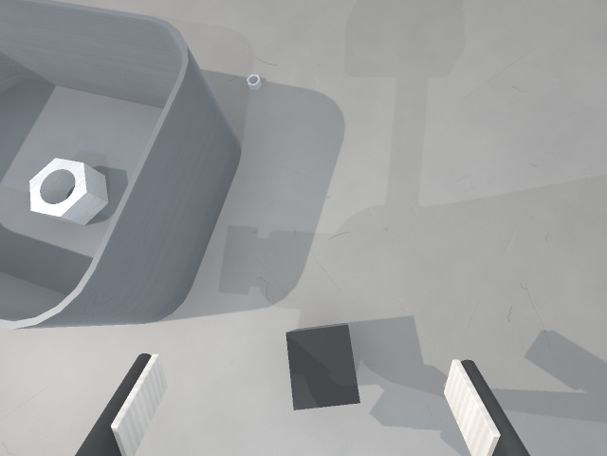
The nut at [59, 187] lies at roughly 8.6 inches from the camera.
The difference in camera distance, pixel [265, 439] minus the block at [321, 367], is 1.3 inches.
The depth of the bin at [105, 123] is 9.5 inches.
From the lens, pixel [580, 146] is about 7.9 inches away.
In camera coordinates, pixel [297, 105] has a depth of 9.1 inches.
